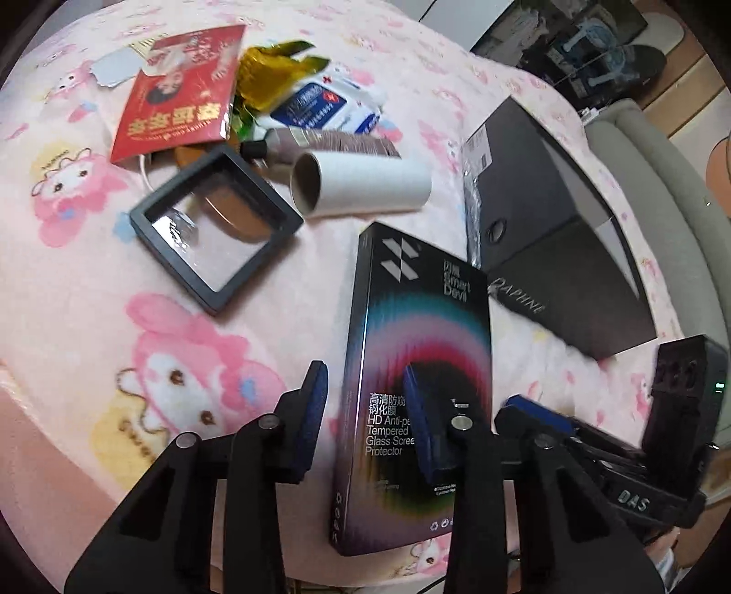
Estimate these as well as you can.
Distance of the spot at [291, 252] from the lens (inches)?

6.1 inches

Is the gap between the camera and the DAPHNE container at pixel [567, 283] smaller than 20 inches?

yes

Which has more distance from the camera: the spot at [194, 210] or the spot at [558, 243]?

the spot at [558, 243]

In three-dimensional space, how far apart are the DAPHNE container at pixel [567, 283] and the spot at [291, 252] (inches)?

8.4 inches

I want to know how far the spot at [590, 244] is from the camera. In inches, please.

5.9 inches

